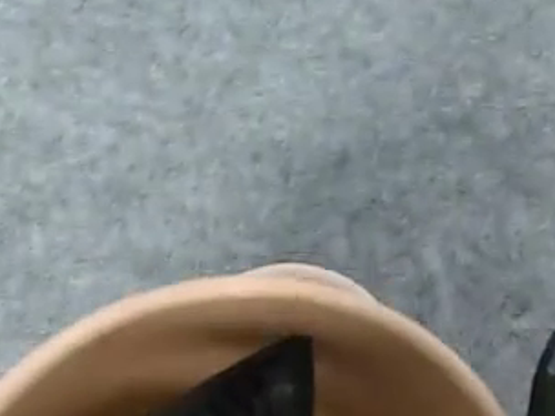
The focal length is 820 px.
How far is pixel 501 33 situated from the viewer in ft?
0.924

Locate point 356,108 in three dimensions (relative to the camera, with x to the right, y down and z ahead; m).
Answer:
(0.027, -0.033, 0.275)

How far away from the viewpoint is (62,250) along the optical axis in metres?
0.264

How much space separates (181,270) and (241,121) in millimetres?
53

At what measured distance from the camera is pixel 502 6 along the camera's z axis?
0.284 m

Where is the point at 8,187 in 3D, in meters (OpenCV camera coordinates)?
(-0.083, -0.006, 0.268)

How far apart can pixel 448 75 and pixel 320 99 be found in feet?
0.147

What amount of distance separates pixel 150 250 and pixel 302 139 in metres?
0.060

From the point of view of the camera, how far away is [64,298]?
0.261 m

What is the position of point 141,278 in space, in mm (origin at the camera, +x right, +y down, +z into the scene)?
(-42, 22, 262)

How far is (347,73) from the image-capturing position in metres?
0.278

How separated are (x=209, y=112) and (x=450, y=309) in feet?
0.333

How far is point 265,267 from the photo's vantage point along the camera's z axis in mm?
263

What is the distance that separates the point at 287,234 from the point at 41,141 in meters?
0.083

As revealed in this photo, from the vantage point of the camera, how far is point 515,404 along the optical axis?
25.5cm

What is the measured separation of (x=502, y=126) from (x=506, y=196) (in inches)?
0.96

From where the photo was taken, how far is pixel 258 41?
280 mm

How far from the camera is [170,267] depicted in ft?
0.864
